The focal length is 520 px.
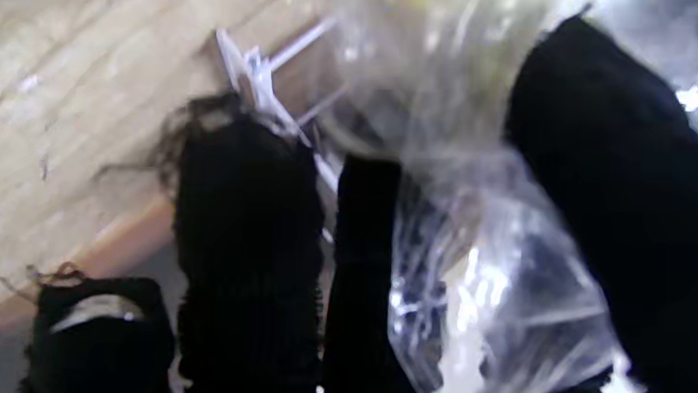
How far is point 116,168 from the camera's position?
364mm

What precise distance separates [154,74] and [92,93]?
38mm

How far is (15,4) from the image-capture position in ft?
0.560

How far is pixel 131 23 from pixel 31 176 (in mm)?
119

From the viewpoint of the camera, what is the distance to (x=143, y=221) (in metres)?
0.496

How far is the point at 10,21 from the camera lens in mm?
176

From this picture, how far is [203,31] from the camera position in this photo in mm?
277

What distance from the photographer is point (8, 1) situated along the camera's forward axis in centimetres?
16.7

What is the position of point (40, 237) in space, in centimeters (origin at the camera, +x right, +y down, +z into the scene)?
(-22.7, 3.1, 37.5)

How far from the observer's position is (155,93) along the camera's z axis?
303 millimetres

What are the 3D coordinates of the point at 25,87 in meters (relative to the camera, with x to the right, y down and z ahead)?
(-0.130, -0.043, 0.211)

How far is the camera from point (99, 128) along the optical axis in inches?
11.44

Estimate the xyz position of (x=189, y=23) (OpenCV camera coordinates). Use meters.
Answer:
(-0.077, -0.083, 0.259)

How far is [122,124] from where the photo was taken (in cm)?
30.8
